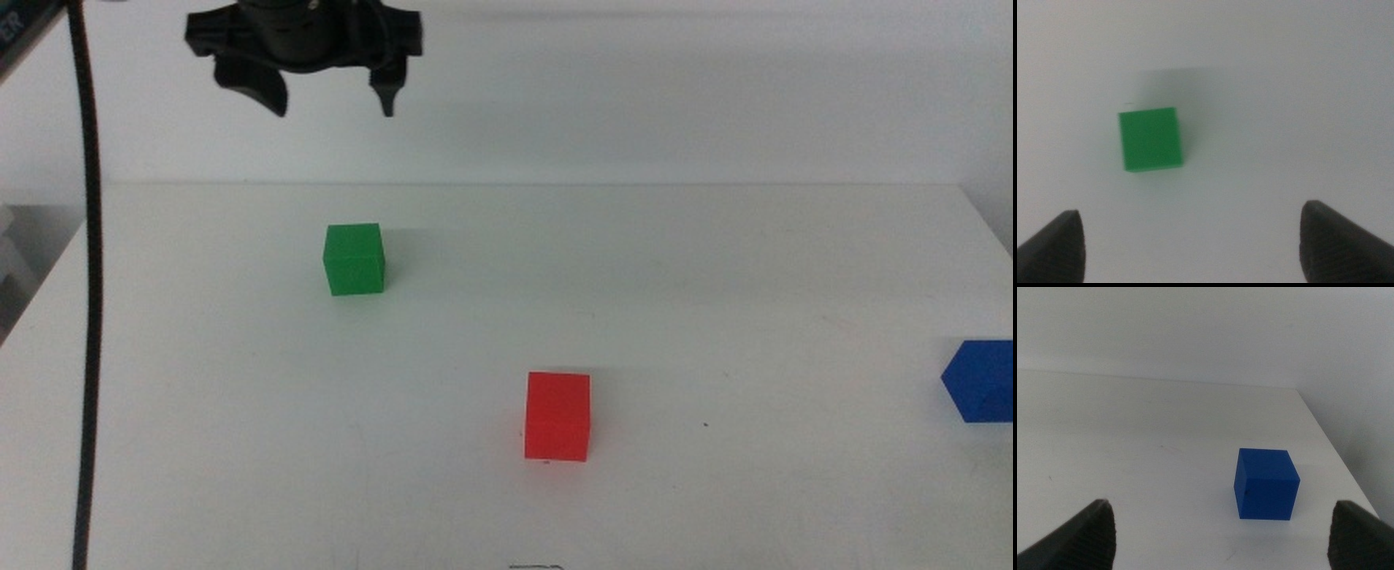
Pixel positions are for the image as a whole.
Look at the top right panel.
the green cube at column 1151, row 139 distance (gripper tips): 17.8 cm
